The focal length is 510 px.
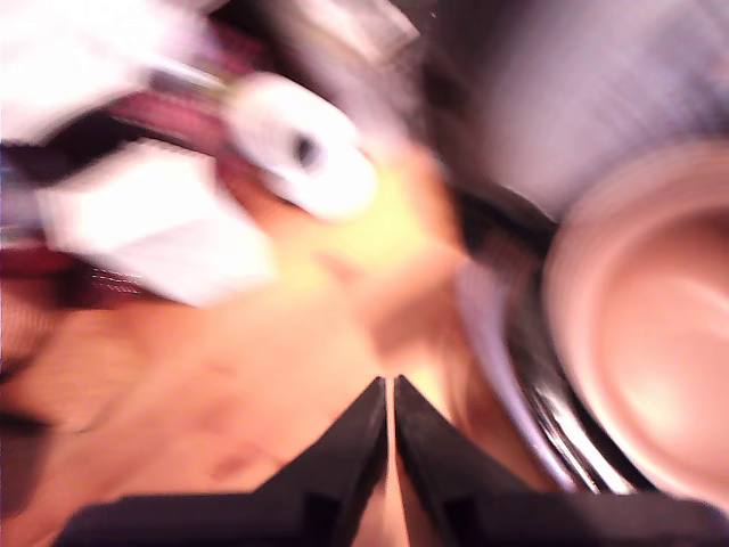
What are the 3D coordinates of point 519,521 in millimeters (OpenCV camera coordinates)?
(16, 26, 53)

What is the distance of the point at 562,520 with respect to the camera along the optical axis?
5.3cm

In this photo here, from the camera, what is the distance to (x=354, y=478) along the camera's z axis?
0.084 meters

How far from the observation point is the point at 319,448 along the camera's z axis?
0.094 metres

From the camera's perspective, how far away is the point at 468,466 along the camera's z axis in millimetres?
86

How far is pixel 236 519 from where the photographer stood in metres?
0.055

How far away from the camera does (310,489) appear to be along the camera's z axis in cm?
7.9

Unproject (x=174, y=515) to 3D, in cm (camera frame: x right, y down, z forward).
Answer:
(-2.1, 2.6, 5.6)

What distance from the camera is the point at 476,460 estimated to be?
0.288 feet

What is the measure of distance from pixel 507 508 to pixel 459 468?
0.101 feet

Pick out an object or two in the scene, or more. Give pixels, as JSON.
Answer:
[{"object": "pot", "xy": [656, 332]}]

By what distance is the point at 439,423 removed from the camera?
0.336ft
